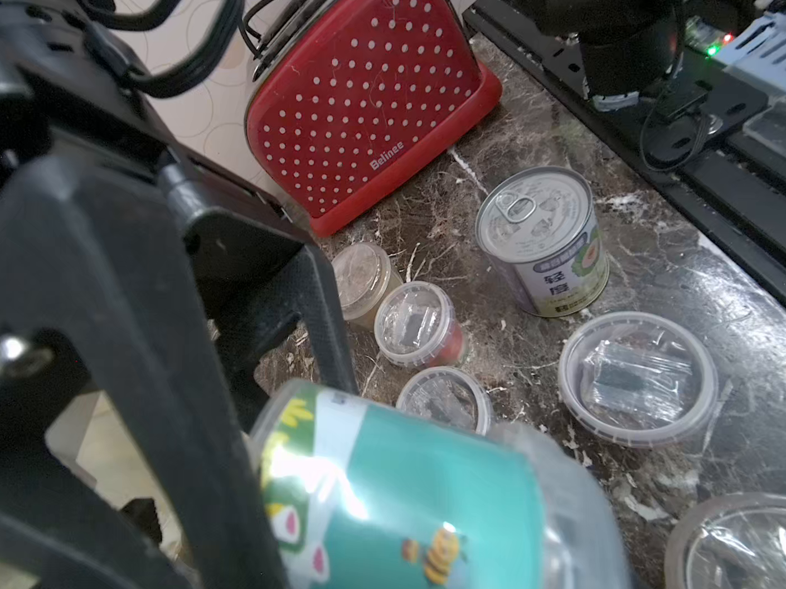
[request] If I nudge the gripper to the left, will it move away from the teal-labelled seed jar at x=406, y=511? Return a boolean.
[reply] true
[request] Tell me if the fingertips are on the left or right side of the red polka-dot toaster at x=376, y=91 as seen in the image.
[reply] left
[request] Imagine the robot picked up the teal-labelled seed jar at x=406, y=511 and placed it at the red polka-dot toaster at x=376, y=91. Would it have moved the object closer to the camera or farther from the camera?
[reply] farther
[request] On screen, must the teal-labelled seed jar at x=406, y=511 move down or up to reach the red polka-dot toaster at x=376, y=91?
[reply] up
